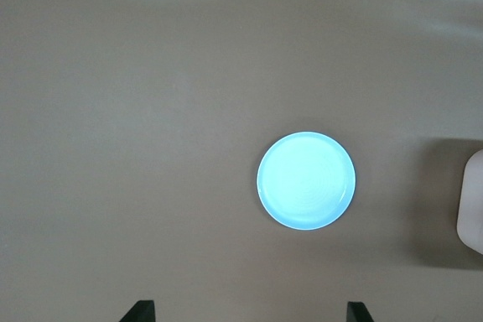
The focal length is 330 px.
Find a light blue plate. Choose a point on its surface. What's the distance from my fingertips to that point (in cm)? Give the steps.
Where the fingertips would meet: pixel (250, 320), depth ~ 16.4 cm
Light blue plate: pixel (306, 176), depth ~ 62.7 cm
Ahead = object depth - fingertip depth = 62.7 - 16.4 = 46.3 cm
Right of the fingertips ~ 7.9 cm
Down from the fingertips ~ -10.2 cm
Total distance = sqrt(ahead**2 + right**2 + down**2) = sqrt(46.3**2 + 7.9**2 + (-10.2)**2) = 48.1 cm
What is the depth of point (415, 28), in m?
0.60
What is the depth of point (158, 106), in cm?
61.3
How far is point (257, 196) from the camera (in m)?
0.64
